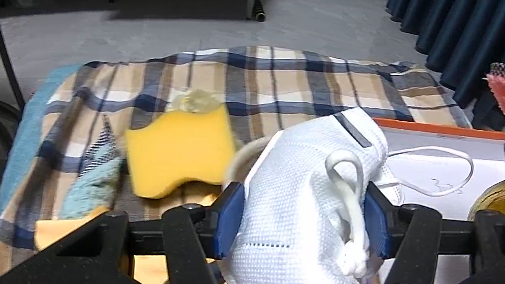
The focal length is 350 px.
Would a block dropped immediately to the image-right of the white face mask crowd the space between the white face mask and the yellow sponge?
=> no
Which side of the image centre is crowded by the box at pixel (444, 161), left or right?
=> right
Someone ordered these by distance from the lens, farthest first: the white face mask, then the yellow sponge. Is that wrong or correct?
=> wrong
